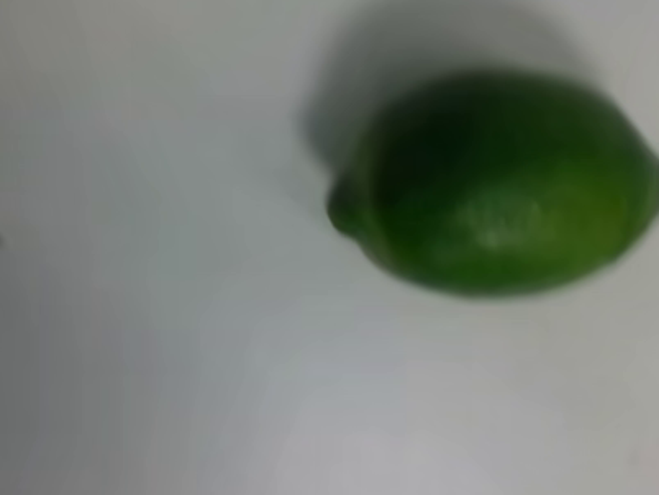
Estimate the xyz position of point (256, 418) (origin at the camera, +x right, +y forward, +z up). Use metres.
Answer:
(-0.023, 0.309, -0.053)

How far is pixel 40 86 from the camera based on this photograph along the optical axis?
0.931 feet

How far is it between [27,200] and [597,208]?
162 millimetres

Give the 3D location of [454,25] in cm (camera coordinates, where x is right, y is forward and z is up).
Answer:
(3.7, 29.0, 6.5)

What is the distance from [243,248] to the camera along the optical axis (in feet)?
0.978

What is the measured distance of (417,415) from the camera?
1.022ft

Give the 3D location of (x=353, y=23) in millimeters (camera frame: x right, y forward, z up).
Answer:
(7, 287, 66)

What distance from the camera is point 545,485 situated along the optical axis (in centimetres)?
31.3

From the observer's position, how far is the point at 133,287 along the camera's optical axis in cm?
29.7

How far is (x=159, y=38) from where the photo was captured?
0.930ft

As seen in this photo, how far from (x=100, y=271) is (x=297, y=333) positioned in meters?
0.063

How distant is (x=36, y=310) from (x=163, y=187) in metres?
0.054

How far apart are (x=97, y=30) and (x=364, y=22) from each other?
78 millimetres

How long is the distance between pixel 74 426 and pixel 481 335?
0.420 feet

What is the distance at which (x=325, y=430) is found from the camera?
31.2cm

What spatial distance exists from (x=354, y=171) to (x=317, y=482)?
0.104 metres

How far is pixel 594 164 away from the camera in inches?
9.62

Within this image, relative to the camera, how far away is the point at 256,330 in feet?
0.995
